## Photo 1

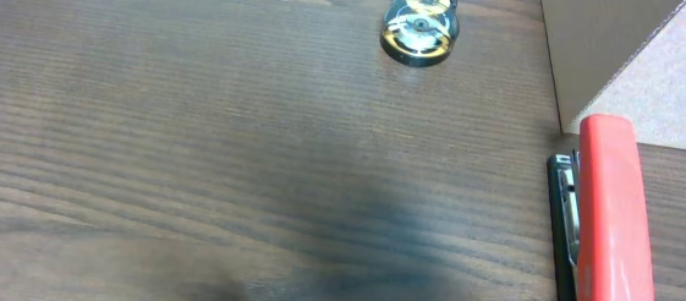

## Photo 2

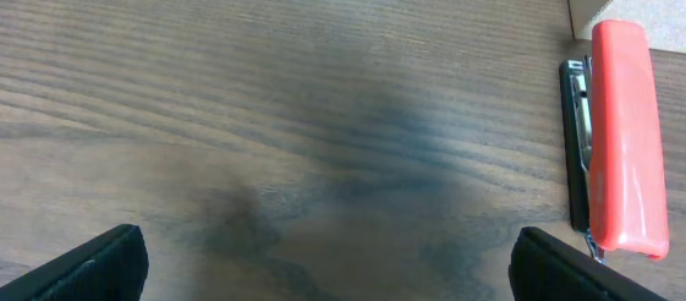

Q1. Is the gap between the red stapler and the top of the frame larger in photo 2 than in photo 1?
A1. no

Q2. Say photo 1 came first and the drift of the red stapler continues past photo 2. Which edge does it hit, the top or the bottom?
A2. the top

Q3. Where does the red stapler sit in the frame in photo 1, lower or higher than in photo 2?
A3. lower

